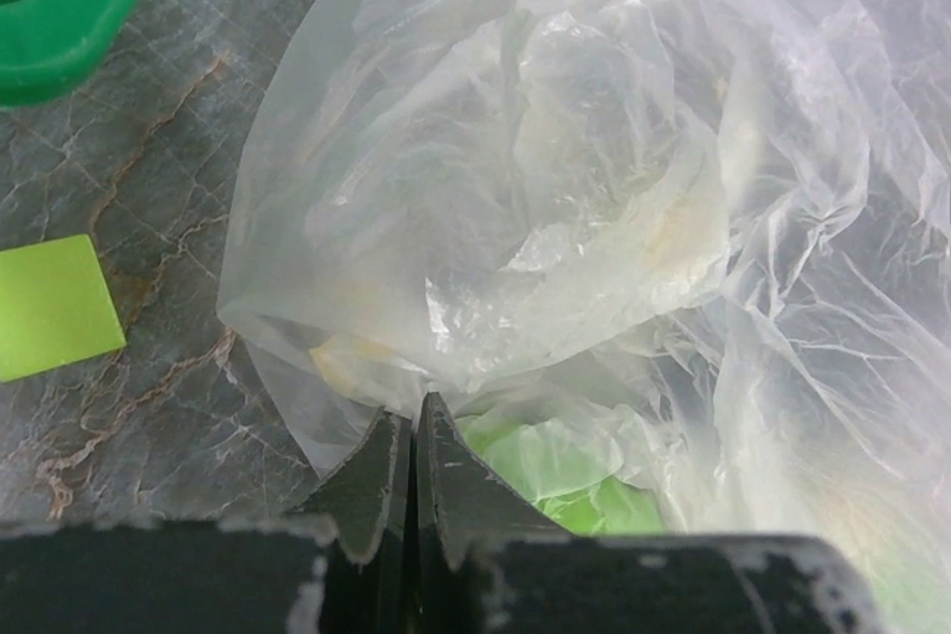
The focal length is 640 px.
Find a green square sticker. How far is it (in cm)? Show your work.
Pixel: (35, 286)
Edge pixels: (23, 247), (60, 366)
Apparent size = √((60 - 23)² + (366 - 247)²) = 125 px
Real size ≈ 2.5 cm
Depth = focal length · real size / apparent size = 640 · 2.5 / 125 = 12.8 cm
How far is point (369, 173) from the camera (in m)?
0.189
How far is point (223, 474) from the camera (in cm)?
17.0
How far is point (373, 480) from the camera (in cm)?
9.3
